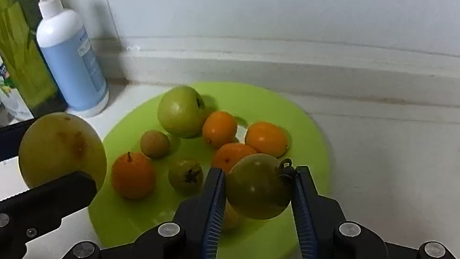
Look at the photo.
How far into the scene is the large yellow-green fruit near column 62, row 152, counting from the camera?
10.6 centimeters
Which is the closer of the two, the green apple near column 181, row 111 or the smaller green fruit near column 259, row 186?
the smaller green fruit
How far into the scene is the white-blue pump bottle near column 71, row 60, counting from the camera?
27.1 centimeters
the small green fruit near column 186, row 176 or the lime green plate near column 301, row 121 nearer to camera
the small green fruit
Give me the width of the green apple near column 181, row 111, please.
4.9 centimeters
